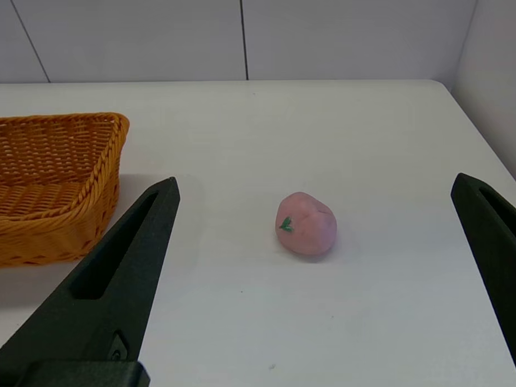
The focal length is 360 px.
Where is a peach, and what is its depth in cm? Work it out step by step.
Position in the image: (306, 224)
Opposite edges: (277, 211), (335, 242)
Span in the image = sqrt((335 - 277)^2 + (242 - 211)^2) = 66 px
Real span ≈ 5.9 cm
Depth = focal length * real span / span in the image = 360 * 5.9 / 66 = 32.2 cm
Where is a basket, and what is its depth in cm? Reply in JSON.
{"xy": [20, 183], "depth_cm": 41.6}
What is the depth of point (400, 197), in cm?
39.1
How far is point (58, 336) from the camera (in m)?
0.07
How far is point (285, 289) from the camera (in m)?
0.30
